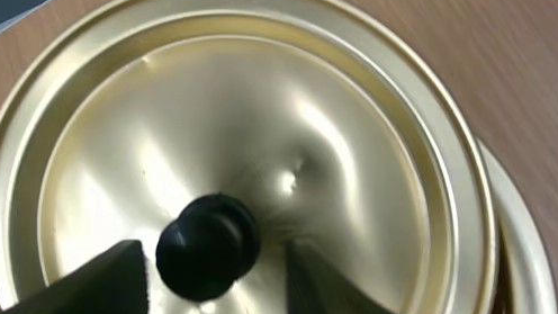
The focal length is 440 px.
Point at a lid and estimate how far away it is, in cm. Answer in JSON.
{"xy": [251, 89], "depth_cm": 14.9}
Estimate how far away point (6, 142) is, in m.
0.149
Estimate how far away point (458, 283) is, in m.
0.133
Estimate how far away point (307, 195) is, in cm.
14.7
